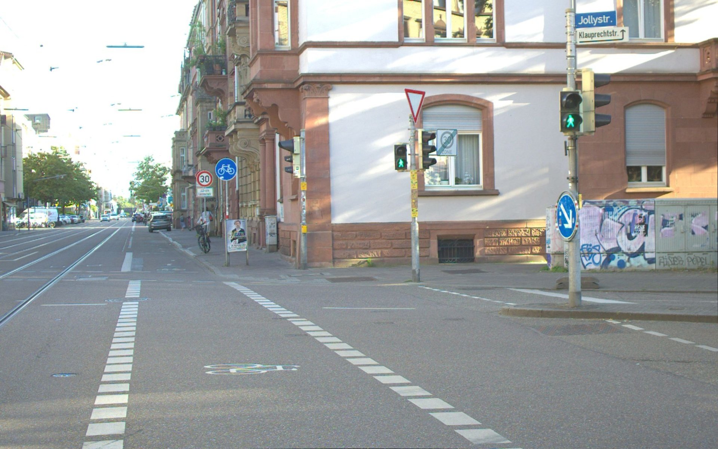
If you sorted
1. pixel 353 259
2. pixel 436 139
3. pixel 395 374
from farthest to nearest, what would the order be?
pixel 353 259
pixel 436 139
pixel 395 374

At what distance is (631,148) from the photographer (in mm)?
33541

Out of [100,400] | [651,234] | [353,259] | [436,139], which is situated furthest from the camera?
[353,259]

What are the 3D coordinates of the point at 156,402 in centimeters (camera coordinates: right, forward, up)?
(-155, 994, -140)

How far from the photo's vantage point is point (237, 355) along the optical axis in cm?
1309

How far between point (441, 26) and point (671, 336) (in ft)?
63.6

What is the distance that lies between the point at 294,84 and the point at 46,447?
26.1 m

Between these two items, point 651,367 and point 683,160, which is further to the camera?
point 683,160

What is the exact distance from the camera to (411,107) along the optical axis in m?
32.8

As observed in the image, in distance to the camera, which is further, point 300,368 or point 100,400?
point 300,368

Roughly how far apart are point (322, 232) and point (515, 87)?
20.6 feet

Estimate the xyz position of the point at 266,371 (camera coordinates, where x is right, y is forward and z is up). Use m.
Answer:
(-0.83, 11.80, -1.38)

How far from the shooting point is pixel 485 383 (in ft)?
36.1

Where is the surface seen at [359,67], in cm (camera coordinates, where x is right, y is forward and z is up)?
(9, 3258, 383)

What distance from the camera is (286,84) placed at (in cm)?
3374

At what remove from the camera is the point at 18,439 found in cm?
844

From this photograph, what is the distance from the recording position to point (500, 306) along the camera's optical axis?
65.1 ft

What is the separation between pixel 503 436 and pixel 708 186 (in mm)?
26846

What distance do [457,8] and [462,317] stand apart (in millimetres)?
22855

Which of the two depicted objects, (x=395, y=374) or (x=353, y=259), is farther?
(x=353, y=259)

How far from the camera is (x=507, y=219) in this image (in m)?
33.2

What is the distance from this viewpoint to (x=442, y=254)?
108ft

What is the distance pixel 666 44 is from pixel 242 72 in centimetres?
3242
